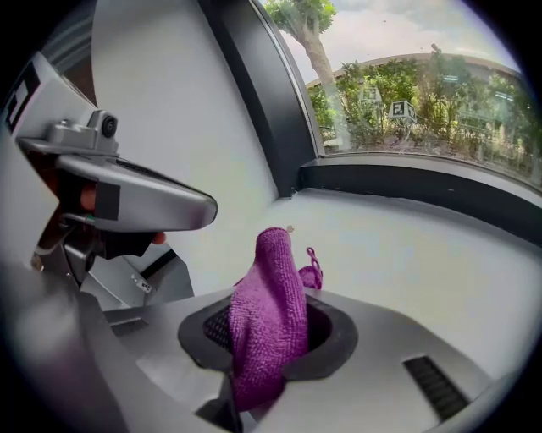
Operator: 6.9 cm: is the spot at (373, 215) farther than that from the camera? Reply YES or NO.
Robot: YES
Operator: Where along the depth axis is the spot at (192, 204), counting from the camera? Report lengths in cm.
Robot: 7 cm
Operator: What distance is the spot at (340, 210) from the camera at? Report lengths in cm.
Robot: 19 cm
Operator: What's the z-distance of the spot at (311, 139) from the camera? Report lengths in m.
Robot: 0.27 m
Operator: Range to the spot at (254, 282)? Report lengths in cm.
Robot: 8 cm
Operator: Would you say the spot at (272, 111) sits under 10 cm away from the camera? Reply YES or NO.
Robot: NO
